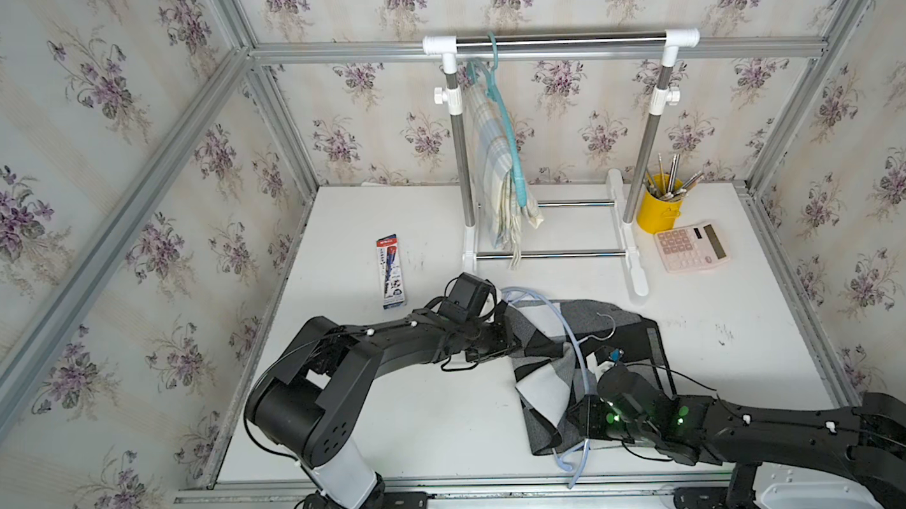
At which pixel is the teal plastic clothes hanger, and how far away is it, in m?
(491, 82), 0.795 m
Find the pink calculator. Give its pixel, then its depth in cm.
(699, 245), 108.0 cm
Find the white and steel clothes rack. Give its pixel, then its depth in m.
(664, 94), 0.817 m
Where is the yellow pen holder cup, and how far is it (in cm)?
(653, 214), 108.5 cm
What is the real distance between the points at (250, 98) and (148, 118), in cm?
29.5
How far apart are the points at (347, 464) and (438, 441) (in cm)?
36.8
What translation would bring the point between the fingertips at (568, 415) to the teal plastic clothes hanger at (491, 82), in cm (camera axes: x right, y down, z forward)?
-13.6, -58.5, -3.8
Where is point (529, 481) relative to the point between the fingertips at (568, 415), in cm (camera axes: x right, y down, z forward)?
-7.1, 10.5, -2.5
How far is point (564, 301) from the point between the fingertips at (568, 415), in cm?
24.0
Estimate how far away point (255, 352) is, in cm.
97.6
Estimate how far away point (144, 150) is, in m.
0.722
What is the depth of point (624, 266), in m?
1.052
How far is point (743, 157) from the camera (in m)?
1.224
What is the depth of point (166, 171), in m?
0.709
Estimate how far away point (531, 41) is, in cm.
73.2
